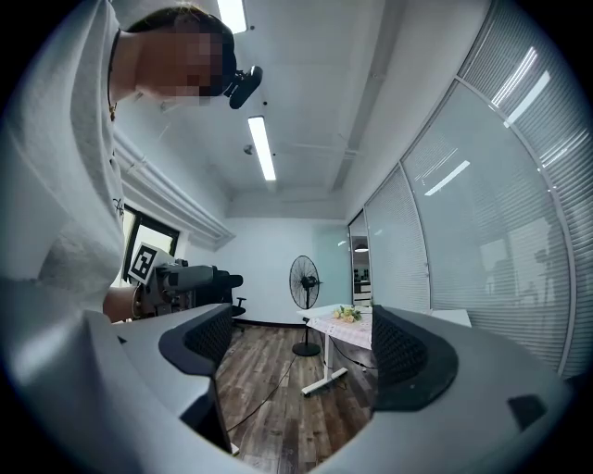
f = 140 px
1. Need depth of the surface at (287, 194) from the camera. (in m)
Close to 3.55 m.
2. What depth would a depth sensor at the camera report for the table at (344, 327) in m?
The table at (344, 327) sits about 0.75 m away.
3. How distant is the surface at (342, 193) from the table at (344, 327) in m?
Best guess: 3.40 m.
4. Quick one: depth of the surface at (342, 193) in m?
I'd say 3.54 m.
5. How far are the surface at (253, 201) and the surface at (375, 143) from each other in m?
Somewhere around 2.98 m.
